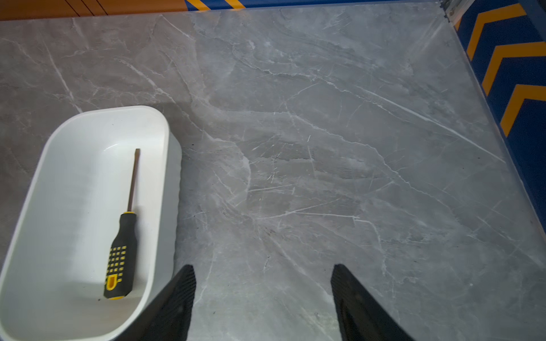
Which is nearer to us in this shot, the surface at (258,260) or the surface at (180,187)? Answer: The surface at (258,260)
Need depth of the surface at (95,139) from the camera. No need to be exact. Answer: 0.29 m
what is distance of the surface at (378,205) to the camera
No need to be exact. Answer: 0.26 m
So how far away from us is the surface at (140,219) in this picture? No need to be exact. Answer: 0.27 m
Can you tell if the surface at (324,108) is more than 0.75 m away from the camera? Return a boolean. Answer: False
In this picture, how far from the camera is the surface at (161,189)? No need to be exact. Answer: 0.22 m
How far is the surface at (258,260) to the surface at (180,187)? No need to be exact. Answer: 0.15 m
